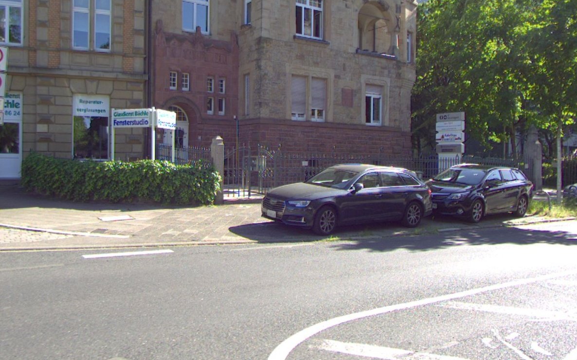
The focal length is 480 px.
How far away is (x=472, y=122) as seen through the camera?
3331 cm

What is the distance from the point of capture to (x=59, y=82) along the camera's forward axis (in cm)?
1714

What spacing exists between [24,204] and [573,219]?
1499cm

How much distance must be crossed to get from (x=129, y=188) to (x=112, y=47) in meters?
7.35

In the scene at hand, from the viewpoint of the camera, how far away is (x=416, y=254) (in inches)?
322

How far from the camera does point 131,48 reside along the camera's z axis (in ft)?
59.9

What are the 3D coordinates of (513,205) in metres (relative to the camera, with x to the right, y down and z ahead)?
(6.81, 0.73, 15.71)

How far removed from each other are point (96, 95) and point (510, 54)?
50.0ft

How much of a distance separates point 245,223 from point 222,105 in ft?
36.8

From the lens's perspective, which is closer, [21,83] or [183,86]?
[21,83]

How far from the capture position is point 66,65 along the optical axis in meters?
17.0

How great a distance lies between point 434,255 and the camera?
805 cm

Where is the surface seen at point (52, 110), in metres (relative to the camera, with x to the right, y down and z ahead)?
(-8.92, -2.53, 17.09)

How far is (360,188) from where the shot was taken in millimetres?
11288

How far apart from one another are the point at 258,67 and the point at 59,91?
312 inches

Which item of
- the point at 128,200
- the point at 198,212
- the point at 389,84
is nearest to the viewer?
the point at 198,212

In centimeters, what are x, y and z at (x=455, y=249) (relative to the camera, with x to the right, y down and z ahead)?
(285, 115, 878)

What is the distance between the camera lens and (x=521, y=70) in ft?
57.7

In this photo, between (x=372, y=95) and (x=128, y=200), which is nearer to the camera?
(x=128, y=200)

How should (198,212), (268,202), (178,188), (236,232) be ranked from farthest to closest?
1. (178,188)
2. (198,212)
3. (268,202)
4. (236,232)

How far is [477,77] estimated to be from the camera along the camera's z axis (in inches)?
1322

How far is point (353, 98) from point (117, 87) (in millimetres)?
10934

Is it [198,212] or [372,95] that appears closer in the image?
[198,212]
